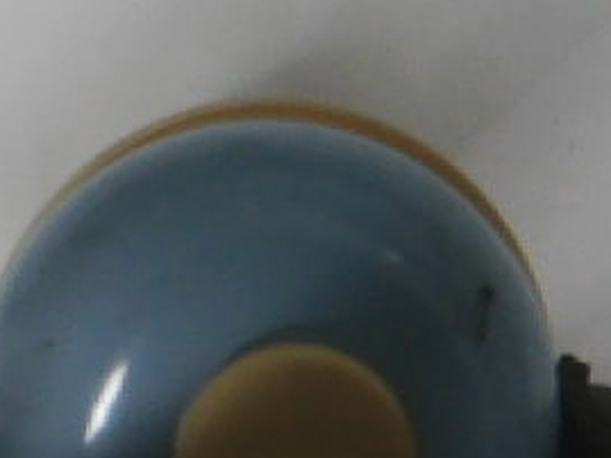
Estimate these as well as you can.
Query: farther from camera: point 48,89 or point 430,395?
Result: point 48,89
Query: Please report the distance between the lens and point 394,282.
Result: 3.7 inches
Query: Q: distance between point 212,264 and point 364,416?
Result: 0.7 inches
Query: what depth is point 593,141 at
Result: 7.2 inches
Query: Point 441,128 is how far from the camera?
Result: 7.1 inches
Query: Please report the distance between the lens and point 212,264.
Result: 3.6 inches
